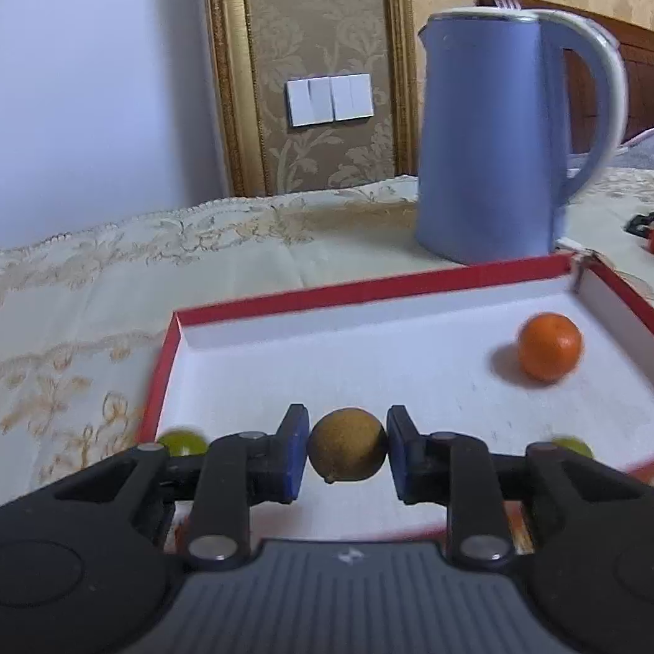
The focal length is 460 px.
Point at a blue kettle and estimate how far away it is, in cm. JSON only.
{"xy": [494, 133], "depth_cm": 35.2}
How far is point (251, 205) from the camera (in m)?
0.594
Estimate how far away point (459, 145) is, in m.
0.372
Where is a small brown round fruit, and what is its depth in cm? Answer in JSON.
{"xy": [347, 445], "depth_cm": 12.8}
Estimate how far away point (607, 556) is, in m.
0.053
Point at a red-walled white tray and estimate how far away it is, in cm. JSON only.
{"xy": [337, 290], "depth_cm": 32.0}
